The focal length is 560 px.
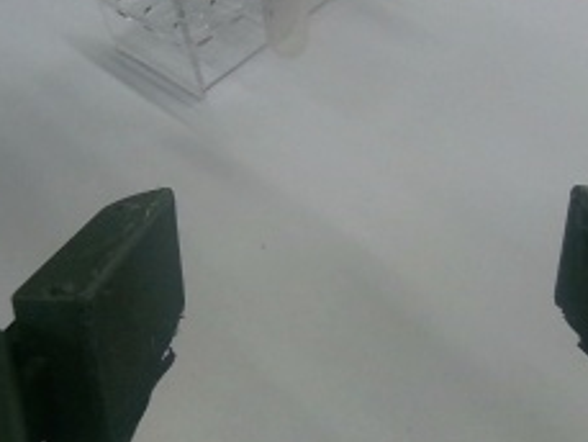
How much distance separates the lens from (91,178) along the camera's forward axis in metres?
0.282

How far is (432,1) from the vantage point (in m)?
0.346

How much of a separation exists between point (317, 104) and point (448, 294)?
0.424ft

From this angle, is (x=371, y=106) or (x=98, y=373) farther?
(x=371, y=106)

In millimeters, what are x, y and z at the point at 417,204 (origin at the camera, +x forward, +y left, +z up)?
(252, -57, 8)

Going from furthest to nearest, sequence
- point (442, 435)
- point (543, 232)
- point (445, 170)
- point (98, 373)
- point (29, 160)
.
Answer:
point (29, 160), point (445, 170), point (543, 232), point (442, 435), point (98, 373)

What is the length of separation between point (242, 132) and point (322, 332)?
0.121 meters

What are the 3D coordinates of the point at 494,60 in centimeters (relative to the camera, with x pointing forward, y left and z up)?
(30.6, -11.3, 9.0)

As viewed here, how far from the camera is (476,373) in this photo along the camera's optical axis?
0.202 meters

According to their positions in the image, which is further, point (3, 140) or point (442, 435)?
point (3, 140)

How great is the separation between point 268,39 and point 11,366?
0.290 m

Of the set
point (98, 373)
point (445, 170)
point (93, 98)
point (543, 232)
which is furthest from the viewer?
point (93, 98)

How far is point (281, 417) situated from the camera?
0.661 feet

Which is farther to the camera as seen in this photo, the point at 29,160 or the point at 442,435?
the point at 29,160

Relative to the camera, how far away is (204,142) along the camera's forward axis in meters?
0.289

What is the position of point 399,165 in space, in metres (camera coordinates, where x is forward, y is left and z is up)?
(0.267, -0.051, 0.027)

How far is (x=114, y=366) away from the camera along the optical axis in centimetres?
7.8

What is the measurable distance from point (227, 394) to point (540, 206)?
0.157m

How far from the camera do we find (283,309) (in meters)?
0.227

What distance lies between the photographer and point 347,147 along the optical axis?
0.278 meters

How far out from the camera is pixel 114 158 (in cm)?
28.8

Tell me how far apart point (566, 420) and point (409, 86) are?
0.606 feet

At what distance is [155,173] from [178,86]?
0.211ft
